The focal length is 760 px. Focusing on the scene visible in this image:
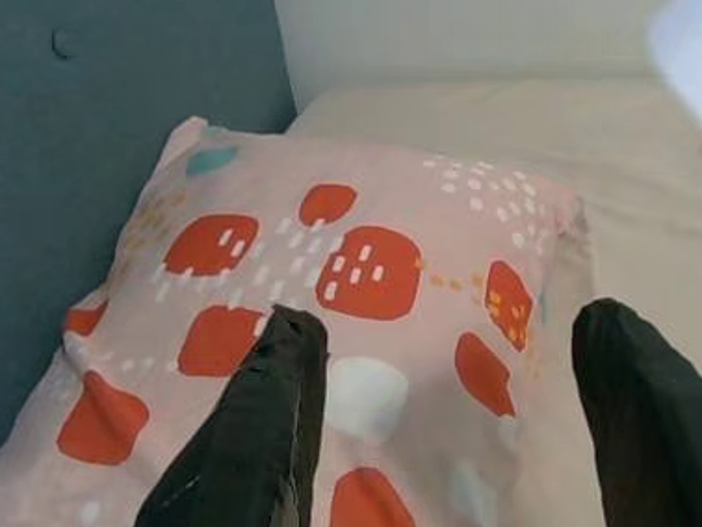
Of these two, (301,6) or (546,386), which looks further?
(301,6)

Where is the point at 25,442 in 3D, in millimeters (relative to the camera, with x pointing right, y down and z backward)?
(-188, 103, -445)

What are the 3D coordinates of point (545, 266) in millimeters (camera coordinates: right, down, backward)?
(159, 2, -621)

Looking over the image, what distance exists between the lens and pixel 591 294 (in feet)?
2.152

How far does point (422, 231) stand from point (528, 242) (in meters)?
0.105

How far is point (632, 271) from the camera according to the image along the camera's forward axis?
0.673m

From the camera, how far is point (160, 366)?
458 mm

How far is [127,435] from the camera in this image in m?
0.420

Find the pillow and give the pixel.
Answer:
(337, 375)

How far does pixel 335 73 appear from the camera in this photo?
1027mm

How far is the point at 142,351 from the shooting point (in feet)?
1.550

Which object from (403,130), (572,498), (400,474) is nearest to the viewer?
(400,474)

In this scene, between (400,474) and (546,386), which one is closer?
(400,474)

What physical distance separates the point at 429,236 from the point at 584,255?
22.5 centimetres

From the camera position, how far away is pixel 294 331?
10.1 centimetres

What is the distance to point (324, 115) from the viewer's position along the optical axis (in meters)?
0.968

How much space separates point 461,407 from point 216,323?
15.8 centimetres

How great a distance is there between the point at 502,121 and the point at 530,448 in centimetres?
47.1
